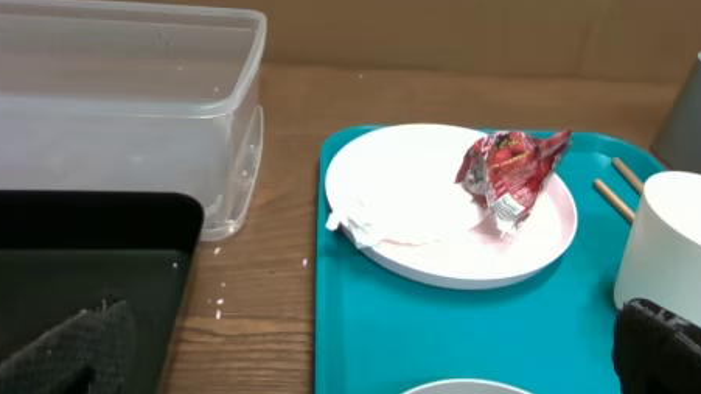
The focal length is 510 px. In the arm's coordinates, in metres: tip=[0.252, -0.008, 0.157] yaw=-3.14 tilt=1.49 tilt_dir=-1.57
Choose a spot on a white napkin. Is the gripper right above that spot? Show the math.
White napkin: pixel (390, 209)
Going straight down, the gripper lands: below the image
Gap right in the image ≈ 0.026 m
Gap up in the image ≈ 0.239 m
Image right, in the arm's axes = (cos(yaw), sin(yaw)) = (cos(-3.14), sin(-3.14)) = (-1.000, -0.002)
Image up, in the arm's axes = (-sin(yaw), cos(yaw)) = (0.002, -1.000)
Move = gap right × image right + gap up × image up = 0.026 × (-1.000, -0.002) + 0.239 × (0.002, -1.000) = (-0.026, -0.239) m
Target = tip + move = (0.252, -0.008) + (-0.026, -0.239) = (0.226, -0.247) m
Distance to move = √((-0.026)² + (-0.239)²) = 0.240 m
Lined up (within 0.02 m)? 0.240 ≥ 0.02, so no
